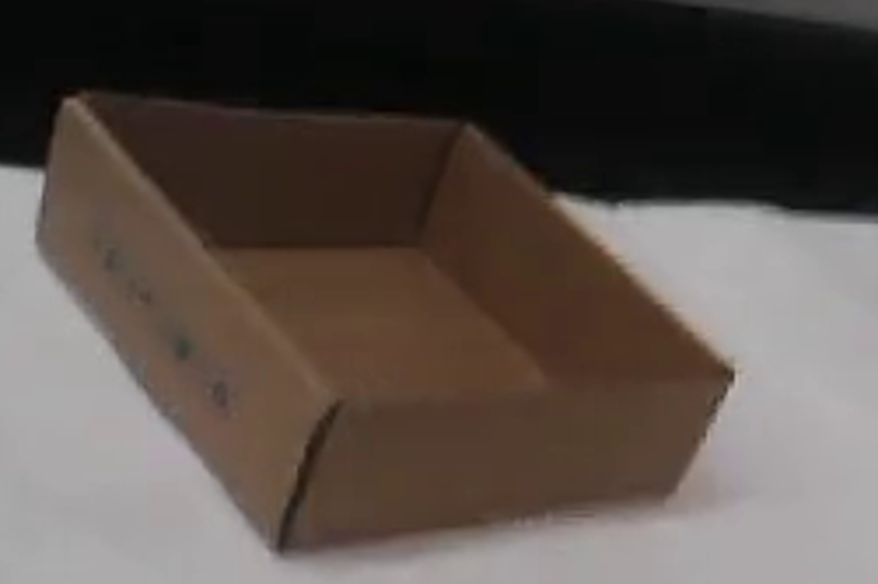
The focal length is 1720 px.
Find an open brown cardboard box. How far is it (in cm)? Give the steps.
Pixel: (494, 463)
Opposite edges: (84, 313), (729, 364)
Size in the image = √((729 − 84)² + (364 − 313)²) = 647 px
Physical size ≈ 18.8 cm
Distance from the camera = focal length × physical size / size in the image = 1720 × 18.8 / 647 = 50.0 cm
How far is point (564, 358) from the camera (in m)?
0.56
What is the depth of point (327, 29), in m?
0.68
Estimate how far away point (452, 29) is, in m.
0.70
